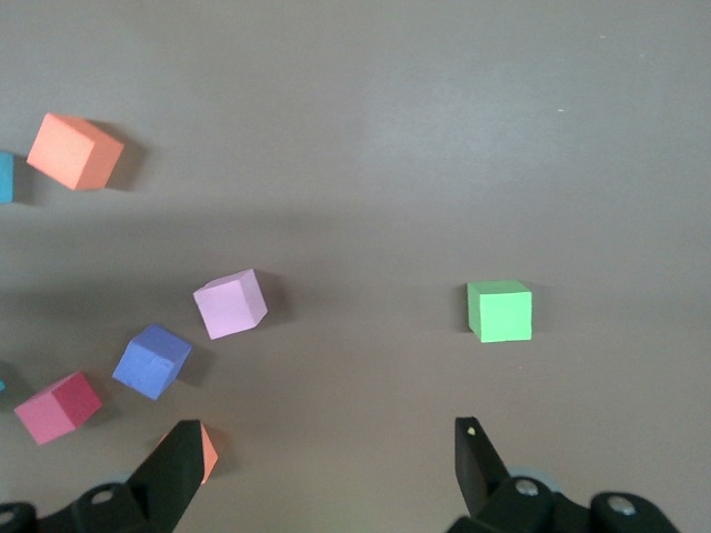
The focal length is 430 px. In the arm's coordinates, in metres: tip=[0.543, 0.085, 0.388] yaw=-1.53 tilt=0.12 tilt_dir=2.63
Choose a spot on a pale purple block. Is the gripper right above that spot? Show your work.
Pale purple block: pixel (230, 302)
Where the gripper would land: (366, 248)
Error right in the image ≈ -0.157 m
Error up in the image ≈ -0.055 m
Image right, in the arm's axes = (cos(yaw), sin(yaw)) = (cos(-1.53), sin(-1.53)) = (0.041, -0.999)
Image up, in the arm's axes = (-sin(yaw), cos(yaw)) = (0.999, 0.041)
Move = error right · image right + error up · image up = -0.157 · (0.041, -0.999) + (-0.055) · (0.999, 0.041) = (-0.061, 0.155) m
Goal = tip + move = (0.543, 0.085) + (-0.061, 0.155) = (0.482, 0.240) m
Distance to move = √((-0.061)² + 0.155²) = 0.167 m
Lined up (within 0.02 m)? 0.167 ≥ 0.02, so no
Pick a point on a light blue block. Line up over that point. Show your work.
Light blue block: pixel (153, 358)
Where the gripper would land: (366, 248)
Error right in the image ≈ -0.260 m
Error up in the image ≈ -0.126 m
Image right, in the arm's axes = (cos(yaw), sin(yaw)) = (cos(-1.53), sin(-1.53)) = (0.041, -0.999)
Image up, in the arm's axes = (-sin(yaw), cos(yaw)) = (0.999, 0.041)
Move = error right · image right + error up · image up = -0.260 · (0.041, -0.999) + (-0.126) · (0.999, 0.041) = (-0.137, 0.255) m
Goal = tip + move = (0.543, 0.085) + (-0.137, 0.255) = (0.406, 0.340) m
Distance to move = √((-0.137)² + 0.255²) = 0.289 m
Lined up before the move (within 0.02 m)? 0.289 ≥ 0.02, so no
